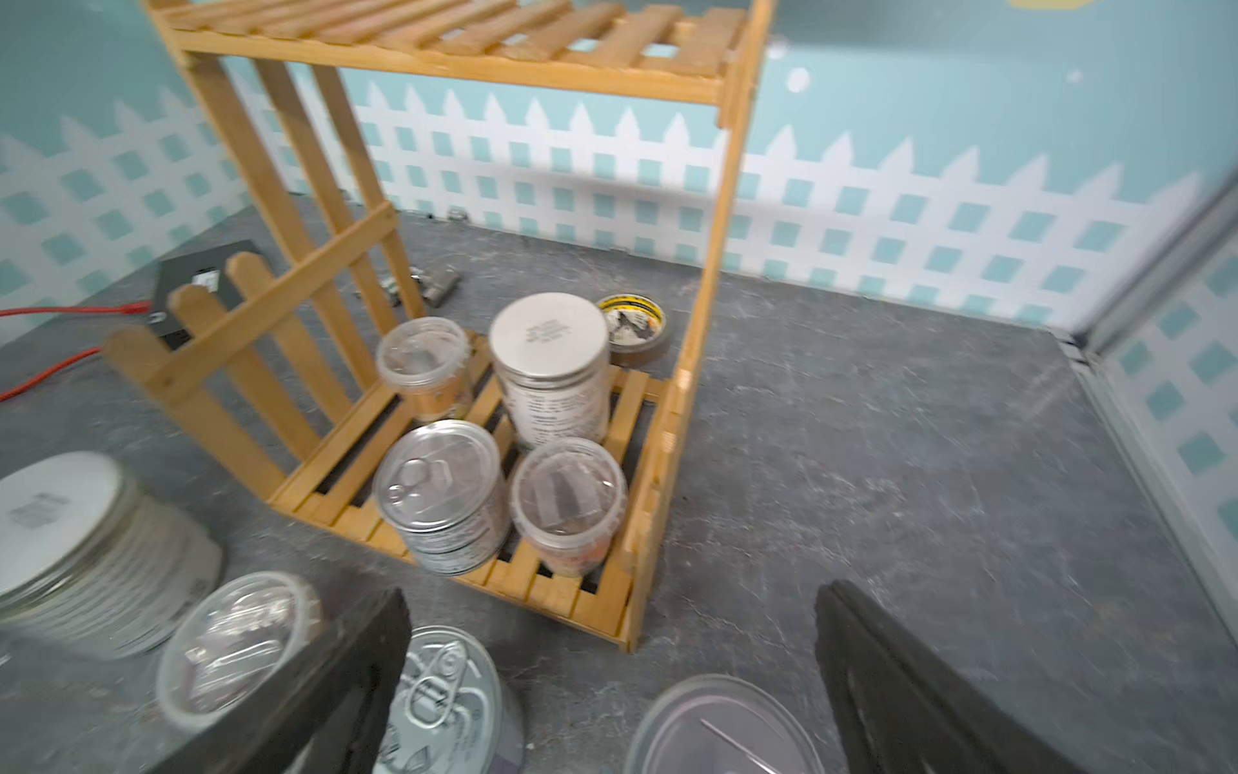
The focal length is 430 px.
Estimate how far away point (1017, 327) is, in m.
0.50
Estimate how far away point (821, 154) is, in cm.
49.3
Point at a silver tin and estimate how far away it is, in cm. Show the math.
Position in the image: (440, 493)
Opposite edges: (405, 435), (496, 552)
Apparent size = √((496 - 405)² + (552 - 435)²) = 148 px
True size ≈ 9.6 cm
Depth = focal length · true size / apparent size = 430 · 9.6 / 148 = 27.9 cm
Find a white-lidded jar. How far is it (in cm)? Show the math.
Position in the image: (548, 331)
Opposite edges: (498, 374), (608, 363)
Apparent size = √((608 - 498)² + (374 - 363)²) = 111 px
True size ≈ 7.5 cm
Depth = focal length · true size / apparent size = 430 · 7.5 / 111 = 29.1 cm
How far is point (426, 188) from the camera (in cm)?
67.4
